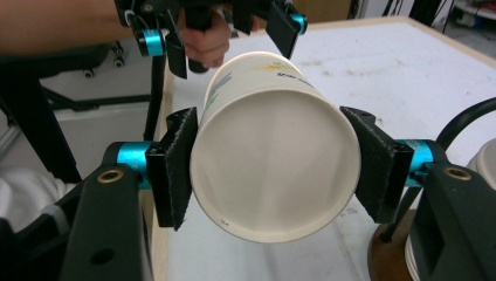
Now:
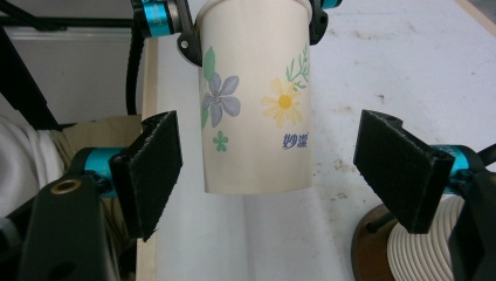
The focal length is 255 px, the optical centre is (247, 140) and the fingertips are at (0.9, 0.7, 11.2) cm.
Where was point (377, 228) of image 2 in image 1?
[390, 237]
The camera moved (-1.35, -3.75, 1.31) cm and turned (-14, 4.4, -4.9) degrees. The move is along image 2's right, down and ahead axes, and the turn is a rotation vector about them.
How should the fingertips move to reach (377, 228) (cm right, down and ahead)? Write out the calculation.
Match in image 1: (390, 237)
Lens distortion: small
Corrected for the turn = (390, 237) rotated by (14, -4.4, 4.9) degrees = (352, 178)
Shift in y = 178 - 228 = -50 px
Pixels from centre = 178 - 140 = 38 px
Depth = (focal length × move down - pixels from centre × move ahead) / shift = (255 × (-3.75) - 38 × 1.31) / (-50) = (-956.25 - 49.78) / (-50) = -1006.03 / (-50) = 20.1 cm
Right of the camera ≈ 10.3 cm
Down from the camera ≈ 7.1 cm
From the fingertips = (right, down, depth) - fingertips = (10.3, 7.1, 20.1) - (0.9, 0.7, 11.2) = (9.4, 6.4, 8.9) cm
If I closed now, would that point be between the fingertips? no
